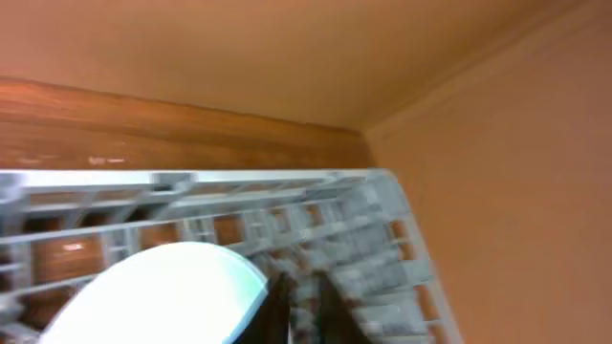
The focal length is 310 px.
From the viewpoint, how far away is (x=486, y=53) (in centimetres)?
48.7

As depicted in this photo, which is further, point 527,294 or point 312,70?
point 527,294

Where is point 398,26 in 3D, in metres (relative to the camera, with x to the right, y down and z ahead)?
(0.113, -0.173, 0.368)

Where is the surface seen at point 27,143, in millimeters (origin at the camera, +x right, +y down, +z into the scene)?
(-222, -22, 248)

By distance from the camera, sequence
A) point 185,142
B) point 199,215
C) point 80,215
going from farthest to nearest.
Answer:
1. point 185,142
2. point 199,215
3. point 80,215

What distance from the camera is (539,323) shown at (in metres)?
0.470

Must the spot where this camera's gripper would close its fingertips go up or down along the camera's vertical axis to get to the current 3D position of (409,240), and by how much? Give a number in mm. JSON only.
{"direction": "down", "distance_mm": 64}

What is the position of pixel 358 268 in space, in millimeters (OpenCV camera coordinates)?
(80, 141, 450)

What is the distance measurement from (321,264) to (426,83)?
366 mm

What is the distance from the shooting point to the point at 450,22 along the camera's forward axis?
1.278 ft

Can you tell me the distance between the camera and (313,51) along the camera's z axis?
36.6cm

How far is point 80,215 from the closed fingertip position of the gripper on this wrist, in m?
0.197

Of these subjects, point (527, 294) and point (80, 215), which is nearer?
point (80, 215)

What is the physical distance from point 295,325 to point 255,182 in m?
0.167

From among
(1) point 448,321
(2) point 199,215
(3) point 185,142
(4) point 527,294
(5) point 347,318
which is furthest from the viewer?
(4) point 527,294

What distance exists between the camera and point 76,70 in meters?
0.275

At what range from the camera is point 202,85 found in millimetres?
356

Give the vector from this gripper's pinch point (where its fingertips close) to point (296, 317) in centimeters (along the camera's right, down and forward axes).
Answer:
(-0.7, 12.5, 24.3)

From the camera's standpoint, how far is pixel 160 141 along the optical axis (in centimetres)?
33.4

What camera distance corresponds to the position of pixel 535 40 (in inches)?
17.71

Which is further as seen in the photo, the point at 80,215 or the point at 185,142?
the point at 185,142

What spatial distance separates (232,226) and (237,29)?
20.2 cm

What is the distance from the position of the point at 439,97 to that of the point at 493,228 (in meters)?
0.240

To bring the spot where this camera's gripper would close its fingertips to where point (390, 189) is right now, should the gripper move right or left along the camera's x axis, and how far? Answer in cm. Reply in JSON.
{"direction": "right", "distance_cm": 13.0}

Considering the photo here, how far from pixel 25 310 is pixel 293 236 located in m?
0.247

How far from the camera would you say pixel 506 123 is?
0.488 m

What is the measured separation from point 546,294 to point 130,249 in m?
0.566
